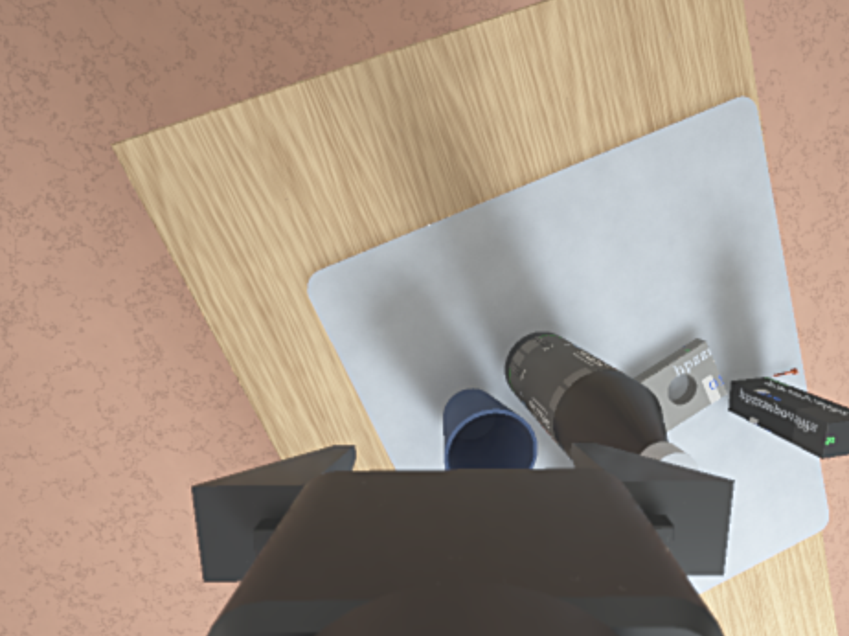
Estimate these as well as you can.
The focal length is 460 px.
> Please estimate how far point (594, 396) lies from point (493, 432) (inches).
6.4 in
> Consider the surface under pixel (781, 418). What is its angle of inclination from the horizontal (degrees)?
90 degrees
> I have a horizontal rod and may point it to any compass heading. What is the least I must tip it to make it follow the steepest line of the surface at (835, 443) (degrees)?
1 degree
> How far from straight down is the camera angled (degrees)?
12 degrees
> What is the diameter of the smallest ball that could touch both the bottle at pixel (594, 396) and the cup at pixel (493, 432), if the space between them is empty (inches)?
0.3 in
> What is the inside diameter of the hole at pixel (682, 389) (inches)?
1.3 in
